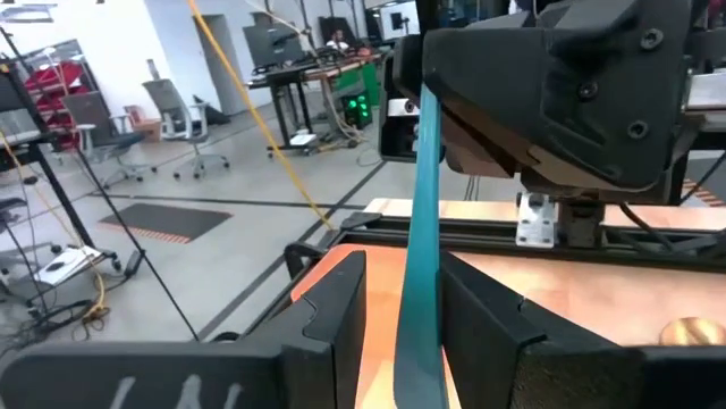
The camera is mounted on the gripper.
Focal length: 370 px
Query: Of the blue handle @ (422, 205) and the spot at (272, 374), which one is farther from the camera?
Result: The blue handle @ (422, 205), it's more distant.
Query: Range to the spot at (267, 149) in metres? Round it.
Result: The depth is 4.7 metres.
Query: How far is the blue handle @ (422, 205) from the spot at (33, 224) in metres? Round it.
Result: It's about 4.0 metres.
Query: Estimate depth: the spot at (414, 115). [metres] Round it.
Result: I'd say 0.2 metres.
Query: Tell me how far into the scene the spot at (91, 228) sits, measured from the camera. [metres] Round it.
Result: Roughly 3.2 metres from the viewpoint.
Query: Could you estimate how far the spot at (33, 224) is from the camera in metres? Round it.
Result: It's roughly 3.0 metres from the lens.
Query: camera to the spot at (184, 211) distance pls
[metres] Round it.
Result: It's 3.2 metres away.
